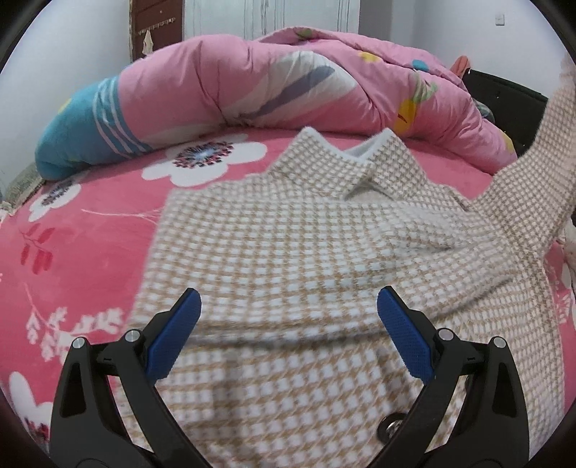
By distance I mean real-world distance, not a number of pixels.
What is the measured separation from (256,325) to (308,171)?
21.7 centimetres

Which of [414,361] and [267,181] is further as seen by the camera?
[267,181]

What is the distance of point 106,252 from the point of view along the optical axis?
19.9 centimetres

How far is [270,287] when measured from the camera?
6.68 inches

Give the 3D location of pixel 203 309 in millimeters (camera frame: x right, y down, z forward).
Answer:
(-63, 59, 146)

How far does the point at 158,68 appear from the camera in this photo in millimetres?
305

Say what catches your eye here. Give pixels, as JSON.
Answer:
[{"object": "bed", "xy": [90, 230]}]

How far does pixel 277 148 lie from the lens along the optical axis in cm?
41.4

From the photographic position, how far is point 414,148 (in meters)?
0.482

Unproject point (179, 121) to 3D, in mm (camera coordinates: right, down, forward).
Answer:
(-244, -240, 406)

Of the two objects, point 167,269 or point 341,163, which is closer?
point 167,269

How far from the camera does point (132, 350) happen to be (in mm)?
54

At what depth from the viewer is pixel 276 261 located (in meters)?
0.193

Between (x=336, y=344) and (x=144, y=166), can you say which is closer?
(x=336, y=344)

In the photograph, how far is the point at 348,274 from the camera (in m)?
0.173

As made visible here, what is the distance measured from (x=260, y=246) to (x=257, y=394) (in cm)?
13.1

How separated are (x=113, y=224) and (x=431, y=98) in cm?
70.9

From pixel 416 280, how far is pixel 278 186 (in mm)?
201
